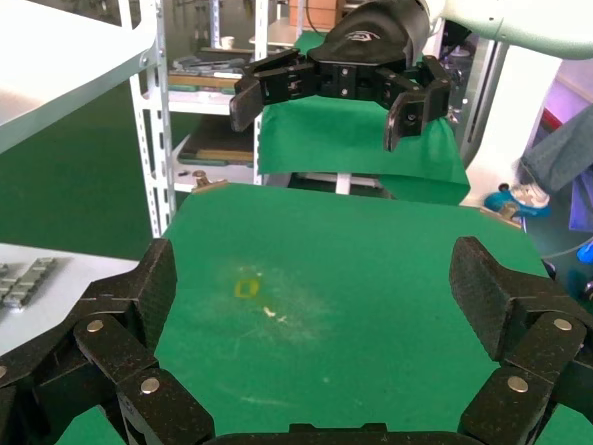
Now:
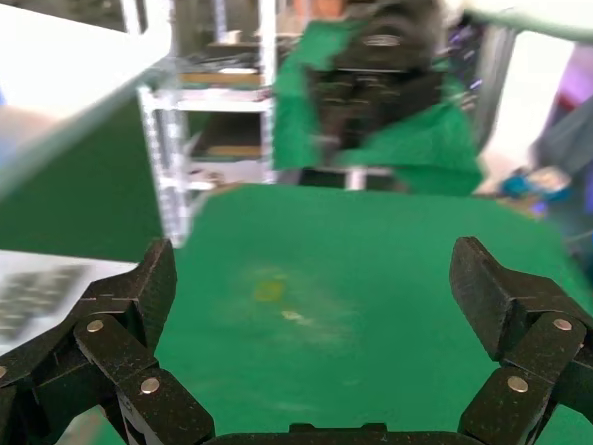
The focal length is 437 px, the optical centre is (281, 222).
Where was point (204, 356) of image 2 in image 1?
[179, 349]
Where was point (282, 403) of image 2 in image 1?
[256, 398]
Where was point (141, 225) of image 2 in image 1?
[126, 226]
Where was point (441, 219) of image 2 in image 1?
[425, 224]
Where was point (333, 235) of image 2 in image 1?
[317, 236]
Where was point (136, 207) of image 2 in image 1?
[122, 208]
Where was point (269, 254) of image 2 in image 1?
[251, 252]
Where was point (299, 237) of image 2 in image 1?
[282, 236]
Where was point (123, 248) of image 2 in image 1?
[104, 243]
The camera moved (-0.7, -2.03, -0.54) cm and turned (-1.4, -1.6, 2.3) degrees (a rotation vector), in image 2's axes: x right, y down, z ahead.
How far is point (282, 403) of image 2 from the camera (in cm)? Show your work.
Match in image 1: (256, 398)
Lens distortion: small
With the camera's turn undone = (256, 398) rotated by (1.4, 1.6, -2.3) degrees = (275, 386)
Shift in y = 386 - 403 = -17 px
Pixels from centre = 386 - 222 = 164 px
Depth = (focal length * move down - pixels from centre * move ahead) / shift = (437 * (-2.03) - 164 * (-0.54)) / (-17) = (-887.11 - (-88.56)) / (-17) = -798.55 / (-17) = 47.0 cm
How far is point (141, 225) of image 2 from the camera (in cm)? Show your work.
Match in image 1: (126, 226)
Lens distortion: small
With the camera's turn undone = (126, 226) rotated by (1.4, 1.6, -2.3) degrees = (140, 221)
Shift in y = 221 - 225 = -4 px, too small to triangulate
Estimated depth ≈ 217.3 cm
